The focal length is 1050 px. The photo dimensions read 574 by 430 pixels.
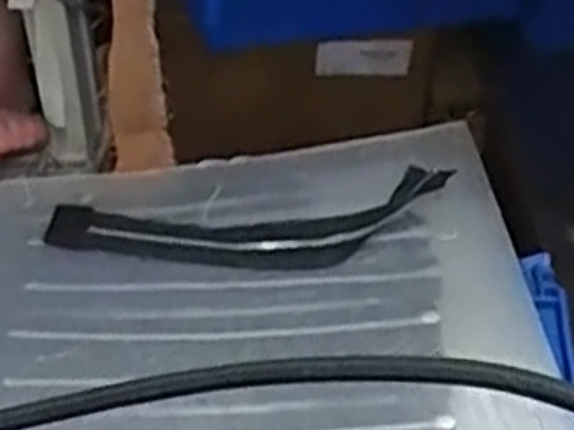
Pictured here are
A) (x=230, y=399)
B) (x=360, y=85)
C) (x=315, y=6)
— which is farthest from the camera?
(x=360, y=85)

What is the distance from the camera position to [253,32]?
1096 millimetres

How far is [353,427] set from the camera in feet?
2.009

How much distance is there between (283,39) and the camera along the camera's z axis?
1.128 meters

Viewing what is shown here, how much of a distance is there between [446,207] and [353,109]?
21.64 inches

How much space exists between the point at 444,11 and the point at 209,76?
27.2 cm

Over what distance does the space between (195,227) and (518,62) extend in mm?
580

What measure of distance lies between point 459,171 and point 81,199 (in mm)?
267

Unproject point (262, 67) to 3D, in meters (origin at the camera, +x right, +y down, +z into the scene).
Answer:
(-0.027, -0.161, 1.154)

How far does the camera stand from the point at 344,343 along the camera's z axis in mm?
667

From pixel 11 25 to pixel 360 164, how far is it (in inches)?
14.61

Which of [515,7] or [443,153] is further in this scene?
[515,7]

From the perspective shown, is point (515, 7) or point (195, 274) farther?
point (515, 7)

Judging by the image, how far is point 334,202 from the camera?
741 mm

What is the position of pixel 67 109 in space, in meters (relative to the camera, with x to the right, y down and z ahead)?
(-0.200, -0.096, 0.957)

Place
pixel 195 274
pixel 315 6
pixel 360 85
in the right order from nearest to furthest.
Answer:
pixel 195 274 < pixel 315 6 < pixel 360 85

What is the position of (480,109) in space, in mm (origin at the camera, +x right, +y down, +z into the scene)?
(216, -118, 1186)

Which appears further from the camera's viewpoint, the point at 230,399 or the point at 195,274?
the point at 195,274

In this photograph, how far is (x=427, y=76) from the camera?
4.072 ft

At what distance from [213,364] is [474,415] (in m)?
0.163

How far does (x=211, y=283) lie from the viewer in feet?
2.291

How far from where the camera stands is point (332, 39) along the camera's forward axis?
116.8 cm

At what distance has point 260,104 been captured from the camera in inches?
46.93
